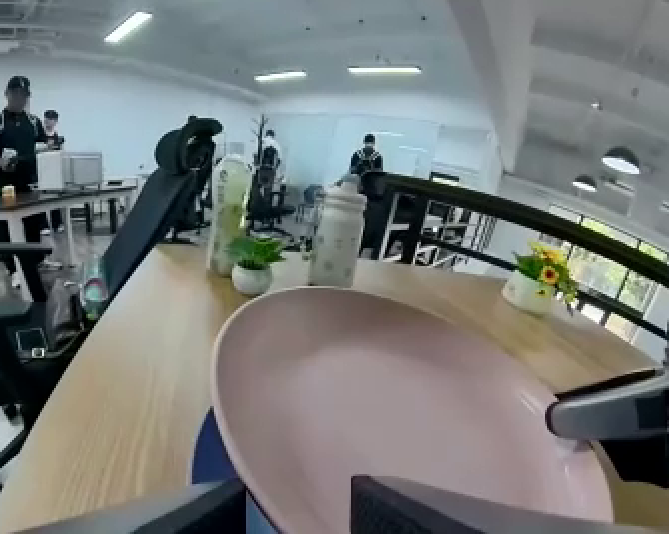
What's the z-distance of the spot at pixel column 129, row 71 from the camera?
Answer: 4.250m
What's the z-distance of the spot at pixel column 145, row 75 from the camera?
Answer: 4.510m
What's the z-distance of the spot at pixel column 435, row 71 from the camera?
Answer: 4.863m
What's the z-distance of the spot at pixel column 173, row 197 from the camera?
Answer: 0.634m
What's the z-distance of the spot at pixel column 307, row 337 from the camera?
Answer: 0.185m
